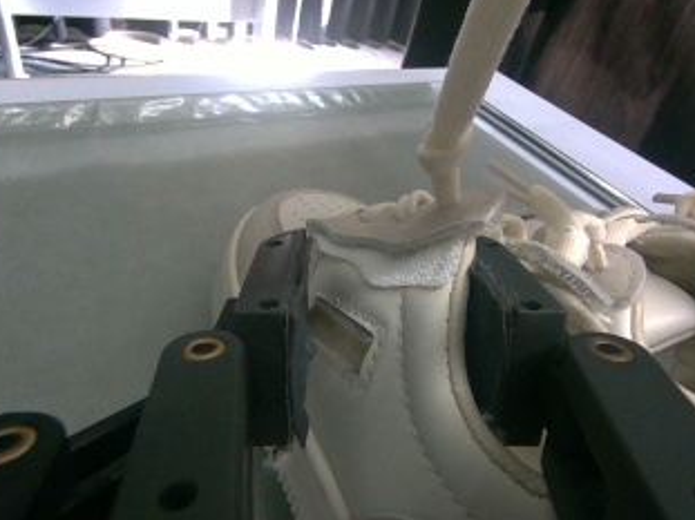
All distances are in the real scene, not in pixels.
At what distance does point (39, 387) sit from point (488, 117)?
34.1 cm

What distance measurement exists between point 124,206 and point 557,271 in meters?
0.18

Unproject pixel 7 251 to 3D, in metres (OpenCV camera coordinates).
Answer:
(-0.126, -0.003, 0.174)

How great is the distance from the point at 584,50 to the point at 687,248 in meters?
1.34

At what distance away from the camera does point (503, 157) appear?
0.32 meters

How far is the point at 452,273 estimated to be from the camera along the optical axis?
0.301 feet

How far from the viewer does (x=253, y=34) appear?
2.15 meters

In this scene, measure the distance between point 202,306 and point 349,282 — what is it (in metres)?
0.10

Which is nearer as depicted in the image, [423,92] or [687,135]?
[423,92]

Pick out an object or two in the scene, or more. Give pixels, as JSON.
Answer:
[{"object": "lace", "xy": [468, 65]}]

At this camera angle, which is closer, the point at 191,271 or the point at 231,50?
the point at 191,271

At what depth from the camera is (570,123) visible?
409mm

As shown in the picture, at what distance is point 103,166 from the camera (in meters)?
0.22

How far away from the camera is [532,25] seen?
1378 millimetres

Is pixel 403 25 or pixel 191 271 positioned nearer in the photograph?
pixel 191 271

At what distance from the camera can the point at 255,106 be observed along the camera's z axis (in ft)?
0.98

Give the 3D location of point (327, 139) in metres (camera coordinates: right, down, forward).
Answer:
(-0.012, -0.072, 0.291)

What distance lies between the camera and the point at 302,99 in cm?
31.9
